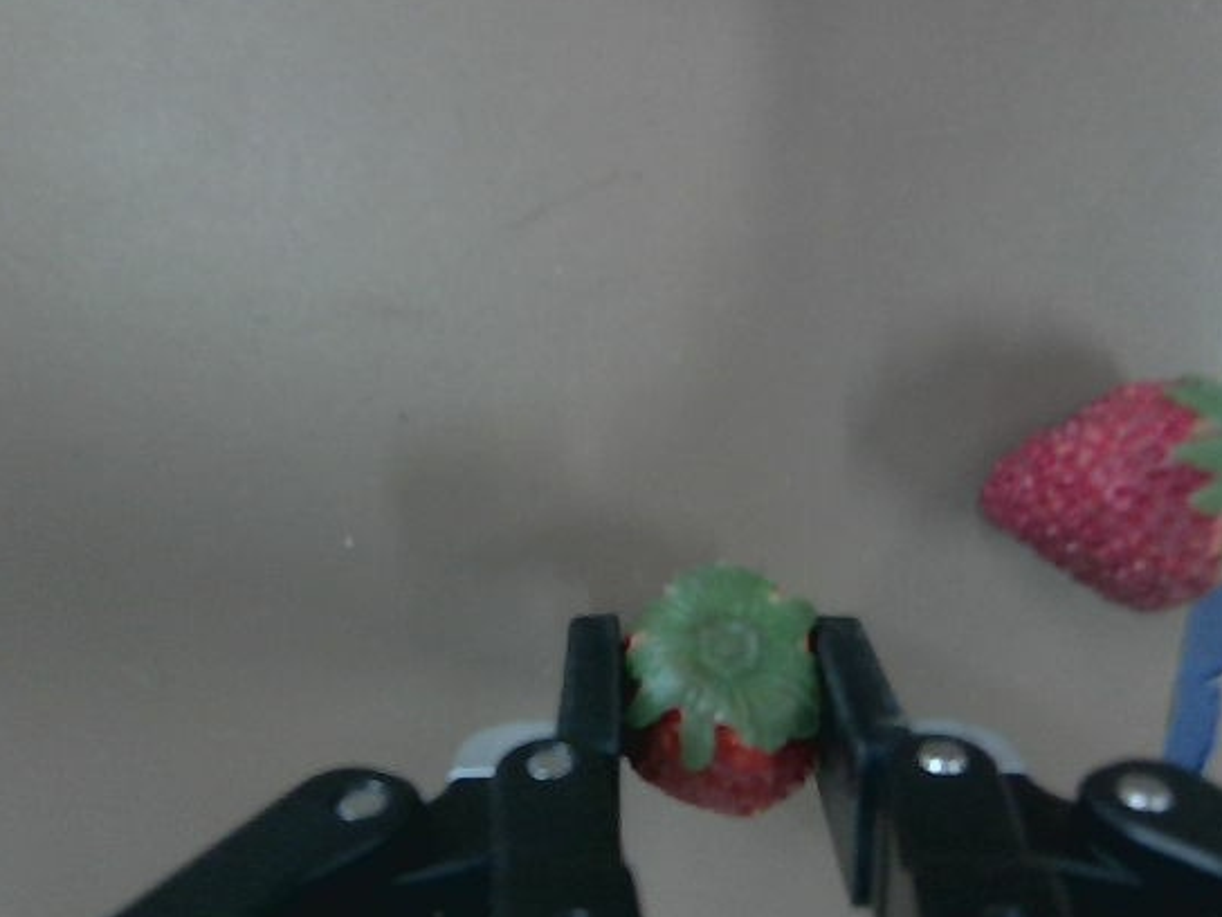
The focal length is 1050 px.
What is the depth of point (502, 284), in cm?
14.2
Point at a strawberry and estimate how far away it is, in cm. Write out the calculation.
Location: (1155, 493)
Edge pixels: (1097, 401), (1196, 598)
Apparent span = √((1196 − 1097)² + (598 − 401)²) = 220 px
Actual span ≈ 2.9 cm
Depth = focal length × actual span ÷ apparent span = 1050 × 2.9 ÷ 220 = 13.8 cm
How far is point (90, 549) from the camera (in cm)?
14.8
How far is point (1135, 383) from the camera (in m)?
0.149
